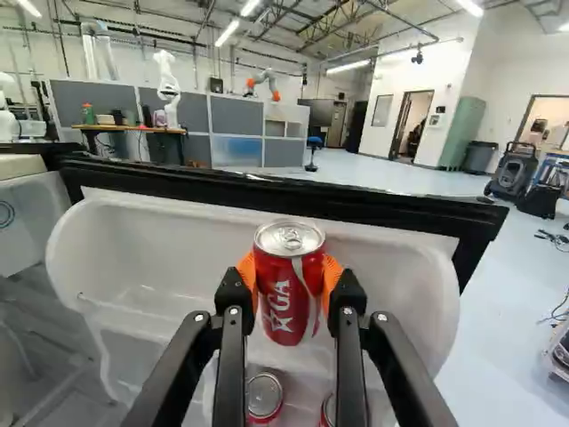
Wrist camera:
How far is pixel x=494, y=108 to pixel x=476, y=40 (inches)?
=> Roughly 76.3 in in a straight line.
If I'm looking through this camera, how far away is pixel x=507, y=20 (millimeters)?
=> Somewhere near 5202 mm.
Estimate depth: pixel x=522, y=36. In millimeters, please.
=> About 5121 mm from the camera.
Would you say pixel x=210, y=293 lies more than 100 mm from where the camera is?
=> Yes.
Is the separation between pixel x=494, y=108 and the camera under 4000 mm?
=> No.
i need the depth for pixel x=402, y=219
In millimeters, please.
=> It's about 194 mm away.
